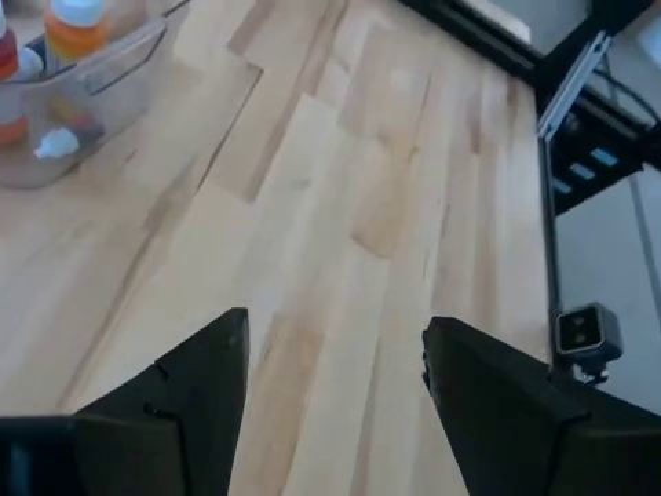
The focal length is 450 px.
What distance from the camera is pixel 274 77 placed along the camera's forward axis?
448 mm

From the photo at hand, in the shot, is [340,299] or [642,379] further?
[642,379]

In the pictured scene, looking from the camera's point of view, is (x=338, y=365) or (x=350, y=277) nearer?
(x=338, y=365)

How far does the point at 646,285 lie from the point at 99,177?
2.485 metres

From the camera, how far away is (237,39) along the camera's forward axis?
448 millimetres

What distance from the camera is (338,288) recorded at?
0.365 meters

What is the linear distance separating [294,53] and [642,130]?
60.0 cm

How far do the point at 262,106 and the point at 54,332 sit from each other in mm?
268

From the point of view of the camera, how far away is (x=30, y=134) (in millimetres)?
290

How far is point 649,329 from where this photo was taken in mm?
2001

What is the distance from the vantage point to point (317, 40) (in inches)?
20.10

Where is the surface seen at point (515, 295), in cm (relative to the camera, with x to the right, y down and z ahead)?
(18.7, 4.9, 46.5)

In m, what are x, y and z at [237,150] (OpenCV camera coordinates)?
(-0.081, -0.084, 0.383)

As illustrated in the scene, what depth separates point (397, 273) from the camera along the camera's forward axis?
40.3cm

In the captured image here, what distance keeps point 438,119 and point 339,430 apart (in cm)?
38.9

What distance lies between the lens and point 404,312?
15.21 inches

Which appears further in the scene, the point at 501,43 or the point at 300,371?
the point at 501,43

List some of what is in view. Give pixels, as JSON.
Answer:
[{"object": "tub", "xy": [120, 83]}]
